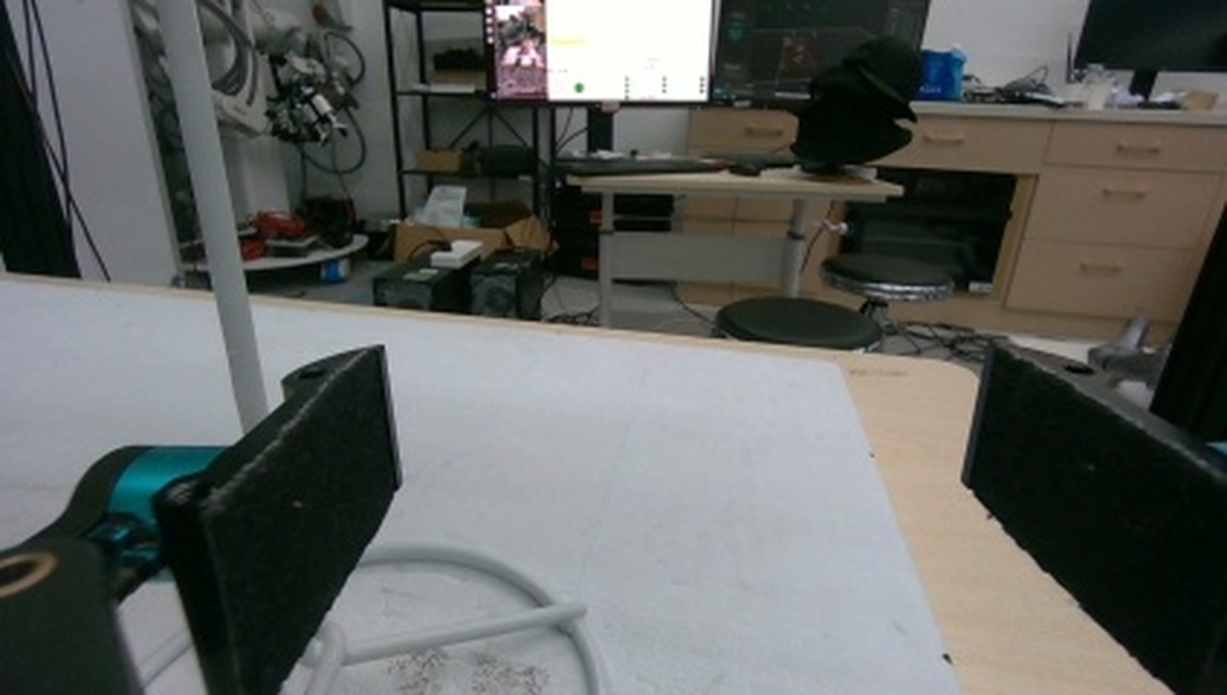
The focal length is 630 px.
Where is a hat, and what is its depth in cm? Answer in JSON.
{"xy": [849, 134], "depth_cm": 146.8}
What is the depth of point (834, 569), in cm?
23.6
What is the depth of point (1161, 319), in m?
2.352
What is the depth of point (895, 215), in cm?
249.3
